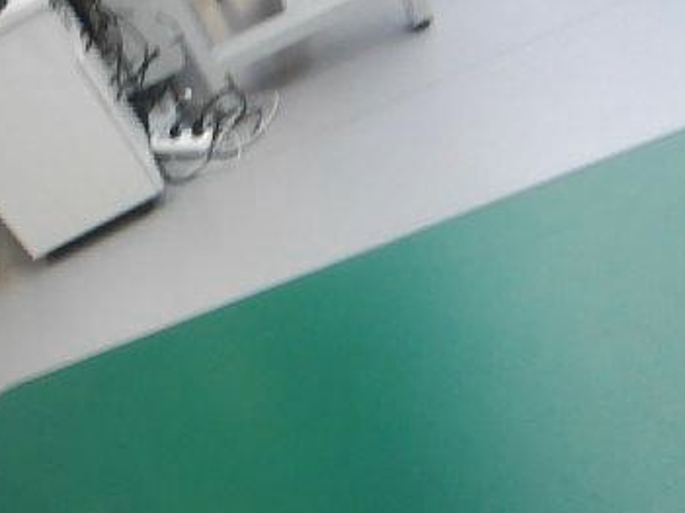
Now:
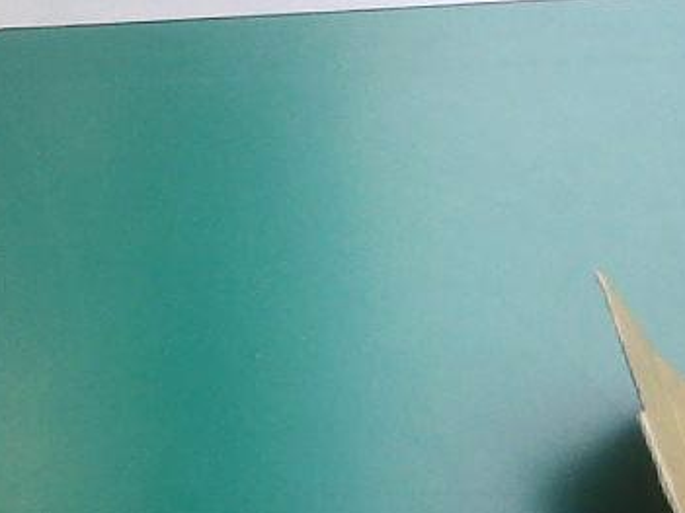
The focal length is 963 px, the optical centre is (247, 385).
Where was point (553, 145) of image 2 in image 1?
[509, 303]
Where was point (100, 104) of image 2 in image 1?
[165, 379]
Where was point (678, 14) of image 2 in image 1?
[591, 170]
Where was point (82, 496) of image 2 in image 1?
out of view
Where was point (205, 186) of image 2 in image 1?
[250, 416]
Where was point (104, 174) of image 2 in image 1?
[175, 430]
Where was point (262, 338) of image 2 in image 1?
out of view
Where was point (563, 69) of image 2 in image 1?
[506, 242]
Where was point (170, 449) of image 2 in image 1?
out of view
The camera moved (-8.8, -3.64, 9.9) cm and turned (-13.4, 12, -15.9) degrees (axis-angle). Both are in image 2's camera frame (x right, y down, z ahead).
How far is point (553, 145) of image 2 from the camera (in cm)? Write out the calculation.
Match in image 1: (509, 303)
Lens distortion: small
Without the rotation = (509, 303) rotated by (13.4, -12, 15.9) degrees = (353, 126)
Shift in x = 353 - 553 = -200 px
Pixels from centre = 353 - 247 = 106 px
Depth = (focal length · move right - pixels from centre · move ahead) / shift = (963 · (-8.8) - 106 · 9.9) / (-200) = (-8474.4 - 1049.4) / (-200) = -9523.8 / (-200) = 47.6 cm
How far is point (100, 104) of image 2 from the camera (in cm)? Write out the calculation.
Match in image 1: (165, 379)
Lens distortion: small
Without the rotation = (165, 379) rotated by (13.4, -12, 15.9) degrees = (-11, 93)
Shift in x = -11 - 100 = -111 px
Pixels from centre = -11 - 247 = -258 px
Depth = (focal length · move right - pixels from centre · move ahead) / shift = (963 · (-8.8) - (-258) · 9.9) / (-111) = (-8474.4 - (-2554.2)) / (-111) = -5920.2 / (-111) = 53.3 cm
